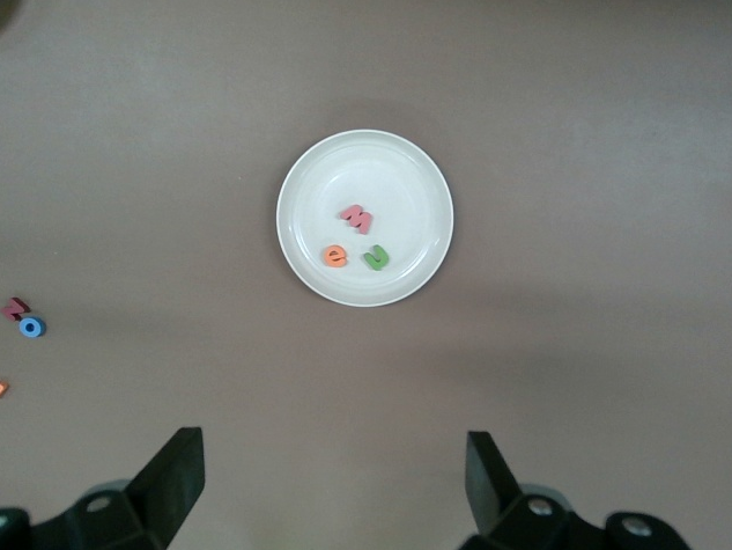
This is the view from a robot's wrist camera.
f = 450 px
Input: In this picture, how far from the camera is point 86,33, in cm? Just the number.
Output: 48.1
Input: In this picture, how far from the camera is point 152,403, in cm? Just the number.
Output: 57.2
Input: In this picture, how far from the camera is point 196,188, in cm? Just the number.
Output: 51.6
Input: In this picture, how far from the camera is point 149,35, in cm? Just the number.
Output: 48.2
